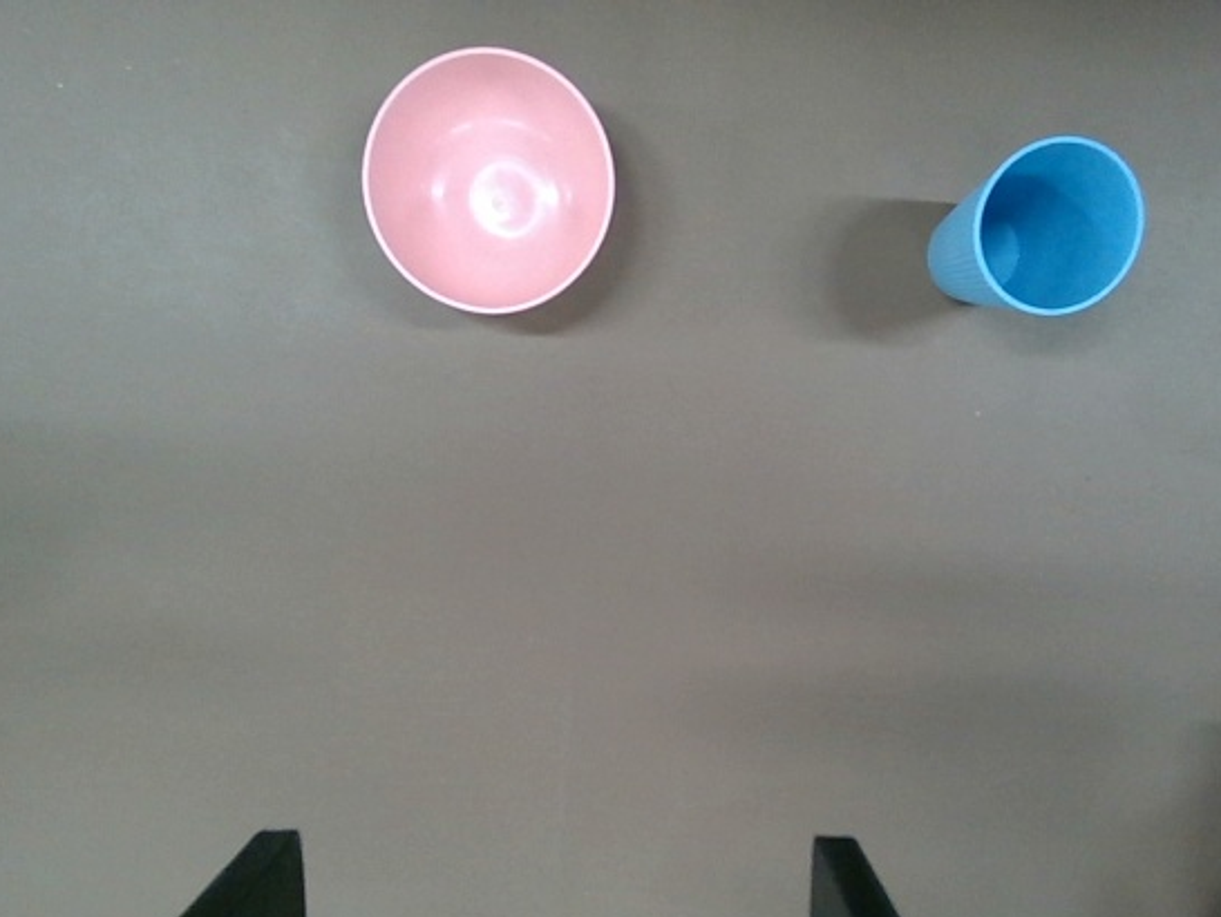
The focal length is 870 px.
- More than 20 centimetres wide: is that true of the bowl?
- Nope.
- How far off is the bowl @ (490, 184) from the cup @ (1043, 240)?
- 31.9 centimetres.
- Depth of the cup @ (1043, 240) from the viewer?
- 49.1 centimetres.
